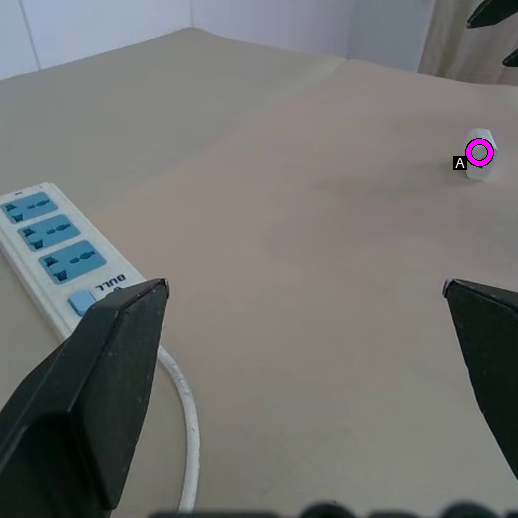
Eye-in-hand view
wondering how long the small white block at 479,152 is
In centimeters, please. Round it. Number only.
6
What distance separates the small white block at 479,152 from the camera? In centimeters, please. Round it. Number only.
43
